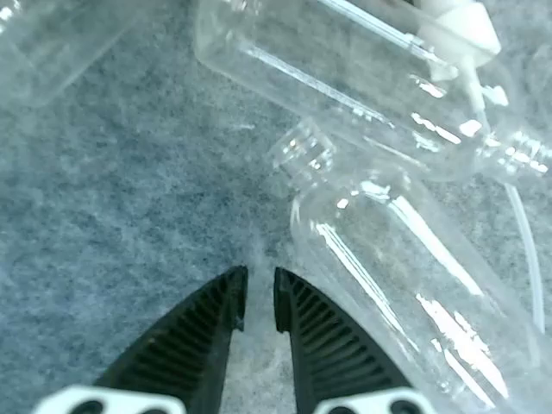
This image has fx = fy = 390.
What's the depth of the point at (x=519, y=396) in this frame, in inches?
5.8 inches.
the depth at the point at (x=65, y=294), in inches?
4.7 inches.
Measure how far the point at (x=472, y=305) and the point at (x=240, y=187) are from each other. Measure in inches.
3.8 inches.
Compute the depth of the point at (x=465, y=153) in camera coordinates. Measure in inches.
5.8 inches.
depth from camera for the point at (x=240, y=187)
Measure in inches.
5.2 inches.
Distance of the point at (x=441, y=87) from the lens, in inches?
5.8 inches.
